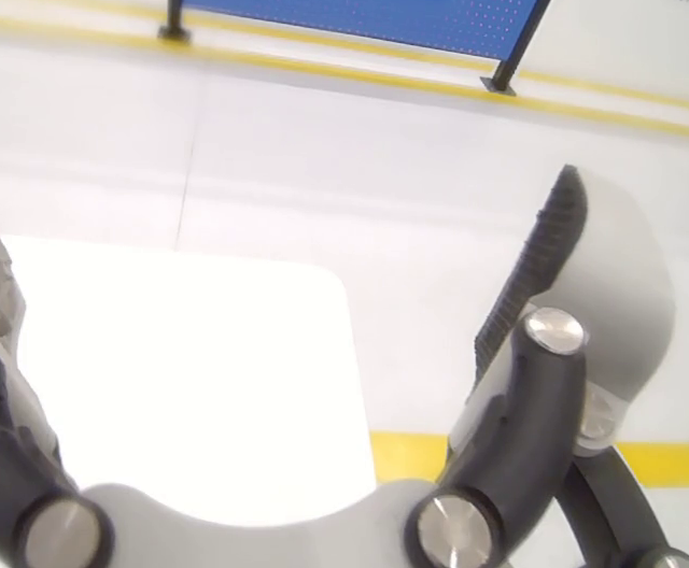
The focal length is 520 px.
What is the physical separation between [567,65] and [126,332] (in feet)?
8.058

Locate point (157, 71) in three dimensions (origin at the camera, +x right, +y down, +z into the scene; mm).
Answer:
(-670, -747, 1689)

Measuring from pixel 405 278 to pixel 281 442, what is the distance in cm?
103.5

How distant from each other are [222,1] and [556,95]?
151.0 cm

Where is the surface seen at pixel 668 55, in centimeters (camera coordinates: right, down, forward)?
(146.3, -101.9, 233.4)

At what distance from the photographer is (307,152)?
1620 millimetres

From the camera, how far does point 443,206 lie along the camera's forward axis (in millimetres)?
1623

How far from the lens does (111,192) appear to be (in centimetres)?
131.6

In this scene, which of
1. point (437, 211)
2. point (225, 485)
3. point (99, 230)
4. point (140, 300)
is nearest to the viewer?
point (225, 485)

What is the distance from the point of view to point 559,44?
222.3cm

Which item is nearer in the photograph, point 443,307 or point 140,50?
point 443,307

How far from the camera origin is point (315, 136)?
5.509ft

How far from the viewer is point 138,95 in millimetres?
1592

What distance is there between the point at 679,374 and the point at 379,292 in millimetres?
816

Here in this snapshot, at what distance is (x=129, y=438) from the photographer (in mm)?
363

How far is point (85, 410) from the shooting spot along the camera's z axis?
1.198ft

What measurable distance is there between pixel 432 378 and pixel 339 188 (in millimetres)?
616

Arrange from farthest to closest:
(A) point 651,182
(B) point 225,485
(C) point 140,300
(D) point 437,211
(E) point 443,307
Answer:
(A) point 651,182
(D) point 437,211
(E) point 443,307
(C) point 140,300
(B) point 225,485

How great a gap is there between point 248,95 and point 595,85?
66.19 inches

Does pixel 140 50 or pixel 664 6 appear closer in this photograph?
pixel 140 50

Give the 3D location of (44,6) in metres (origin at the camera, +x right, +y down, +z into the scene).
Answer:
(-1.201, -1.091, 1.771)

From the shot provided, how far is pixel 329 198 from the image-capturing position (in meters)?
1.517

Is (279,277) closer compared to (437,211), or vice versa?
(279,277)
